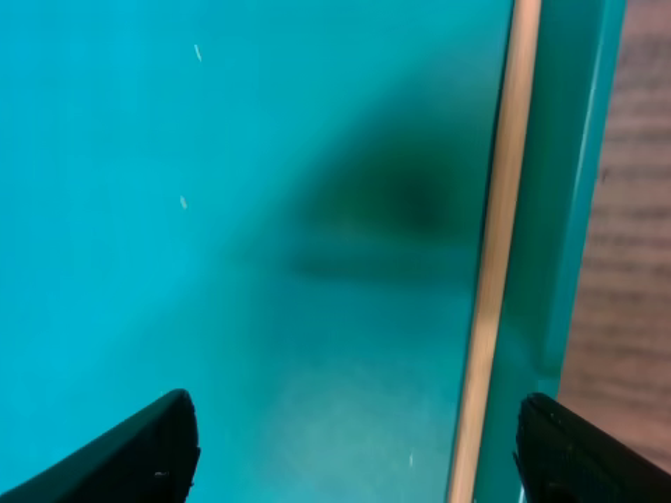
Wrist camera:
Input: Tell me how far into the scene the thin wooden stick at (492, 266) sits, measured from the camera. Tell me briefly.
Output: 11.5 cm.
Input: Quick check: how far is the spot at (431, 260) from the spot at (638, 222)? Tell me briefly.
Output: Close to 5.3 cm.
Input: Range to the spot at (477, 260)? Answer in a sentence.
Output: It's 11.8 cm away.
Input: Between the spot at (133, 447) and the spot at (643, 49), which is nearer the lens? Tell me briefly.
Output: Looks like the spot at (133, 447).
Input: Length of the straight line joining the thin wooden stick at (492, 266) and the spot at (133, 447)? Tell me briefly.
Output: Best guess: 8.8 cm.
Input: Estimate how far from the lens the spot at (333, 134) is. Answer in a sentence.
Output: It's 12.1 cm away.
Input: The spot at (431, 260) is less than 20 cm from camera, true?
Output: Yep.
